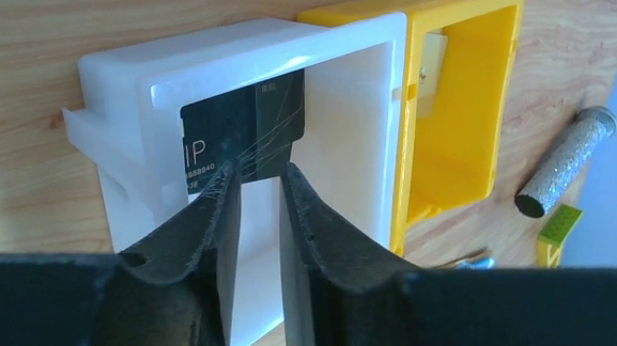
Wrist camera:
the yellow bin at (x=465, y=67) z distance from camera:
29.0 cm.
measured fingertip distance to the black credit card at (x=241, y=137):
6.0 cm.
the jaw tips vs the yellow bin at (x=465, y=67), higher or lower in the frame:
Lower.
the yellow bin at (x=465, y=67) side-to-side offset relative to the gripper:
12.8 cm right.
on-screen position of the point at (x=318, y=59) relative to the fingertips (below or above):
Above.
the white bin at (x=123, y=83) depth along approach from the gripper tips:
2.3 cm.
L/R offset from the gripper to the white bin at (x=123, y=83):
4.5 cm left.
